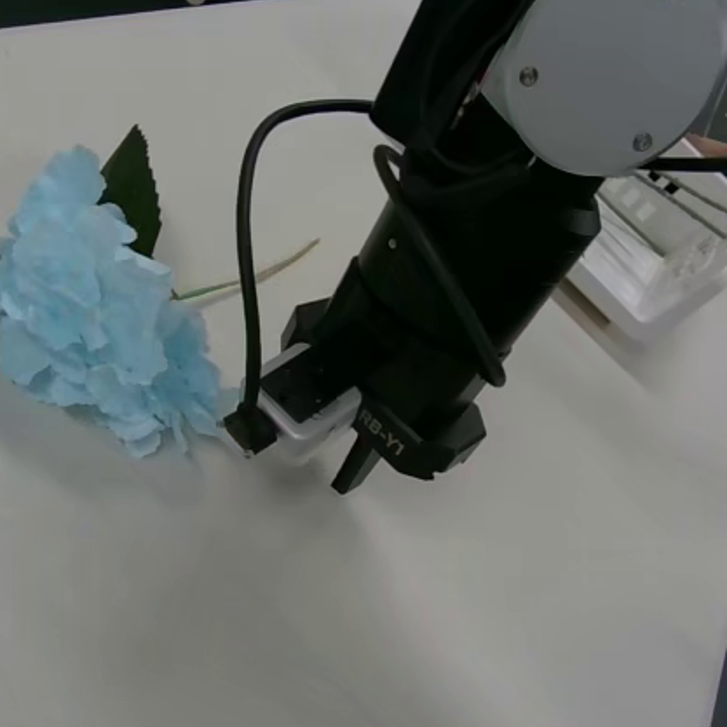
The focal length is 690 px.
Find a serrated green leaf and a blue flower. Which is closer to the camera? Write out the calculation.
Serrated green leaf: at (129, 180), depth ~ 37.6 cm
Blue flower: at (72, 305), depth ~ 33.6 cm
Compare the depths: 33.6 < 37.6
Closer to the camera: blue flower
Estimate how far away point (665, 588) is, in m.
0.534
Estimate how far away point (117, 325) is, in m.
0.337
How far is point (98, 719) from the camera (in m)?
0.305
